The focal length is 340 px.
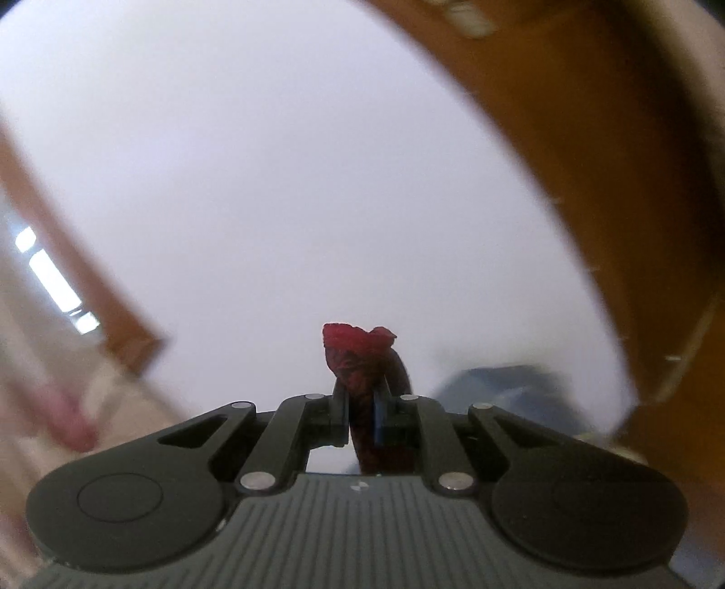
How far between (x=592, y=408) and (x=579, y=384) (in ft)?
0.27

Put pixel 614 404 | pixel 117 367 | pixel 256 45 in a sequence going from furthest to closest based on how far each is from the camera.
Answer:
pixel 614 404 > pixel 117 367 > pixel 256 45

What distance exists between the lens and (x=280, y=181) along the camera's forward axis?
336 millimetres

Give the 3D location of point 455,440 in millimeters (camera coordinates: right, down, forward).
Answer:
(22, 32, 71)

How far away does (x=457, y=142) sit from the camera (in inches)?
13.69

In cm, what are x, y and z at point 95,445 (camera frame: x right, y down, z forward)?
(-40.0, 21.7, 35.7)

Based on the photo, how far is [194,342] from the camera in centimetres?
36.4

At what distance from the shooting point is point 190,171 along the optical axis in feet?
1.05

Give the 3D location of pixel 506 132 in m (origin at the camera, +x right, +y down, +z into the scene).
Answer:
(0.181, -0.208, 0.348)

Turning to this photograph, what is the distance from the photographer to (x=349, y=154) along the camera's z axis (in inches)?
13.32

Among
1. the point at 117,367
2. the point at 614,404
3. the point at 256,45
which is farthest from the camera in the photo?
the point at 614,404

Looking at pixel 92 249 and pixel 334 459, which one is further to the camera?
pixel 334 459

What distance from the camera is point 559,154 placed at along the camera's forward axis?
0.36m

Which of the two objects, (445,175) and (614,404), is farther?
(614,404)

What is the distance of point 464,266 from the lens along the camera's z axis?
0.39m

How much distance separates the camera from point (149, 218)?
1.061 feet

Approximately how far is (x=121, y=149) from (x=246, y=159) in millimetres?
168

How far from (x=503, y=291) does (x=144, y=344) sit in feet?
1.50

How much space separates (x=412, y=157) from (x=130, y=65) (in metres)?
0.38

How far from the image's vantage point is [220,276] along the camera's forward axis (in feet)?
1.15

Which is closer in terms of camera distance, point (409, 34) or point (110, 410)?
point (409, 34)

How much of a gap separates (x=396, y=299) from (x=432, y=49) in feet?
1.01

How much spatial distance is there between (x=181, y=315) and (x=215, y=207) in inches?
5.13
